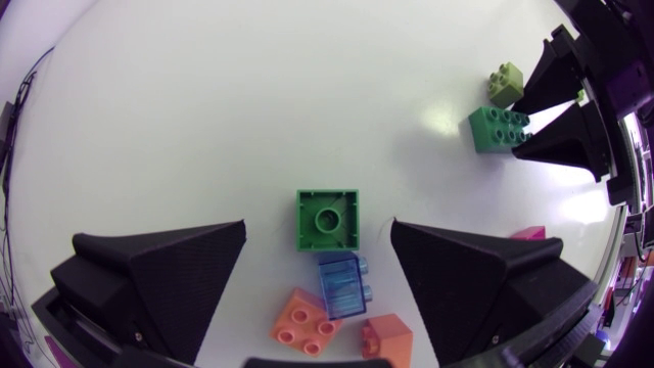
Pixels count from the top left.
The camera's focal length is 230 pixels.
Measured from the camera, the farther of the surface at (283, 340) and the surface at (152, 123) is the surface at (152, 123).
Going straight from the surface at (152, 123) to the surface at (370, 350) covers 8.4 inches.
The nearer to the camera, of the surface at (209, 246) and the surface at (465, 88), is the surface at (209, 246).
